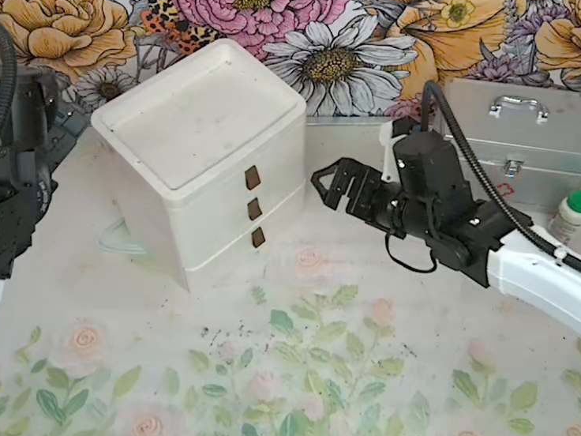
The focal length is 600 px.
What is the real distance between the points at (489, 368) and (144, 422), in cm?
51.4
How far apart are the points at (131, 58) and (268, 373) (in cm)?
64.6
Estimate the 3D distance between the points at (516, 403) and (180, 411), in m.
0.491
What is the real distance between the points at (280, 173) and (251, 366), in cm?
29.8
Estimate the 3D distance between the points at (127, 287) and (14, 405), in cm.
24.7
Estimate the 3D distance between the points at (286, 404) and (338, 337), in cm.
13.3
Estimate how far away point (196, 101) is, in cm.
93.5
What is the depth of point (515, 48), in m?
1.154
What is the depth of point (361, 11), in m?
1.080
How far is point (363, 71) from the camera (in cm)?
119.5
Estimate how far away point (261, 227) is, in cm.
99.6
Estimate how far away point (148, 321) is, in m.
0.951
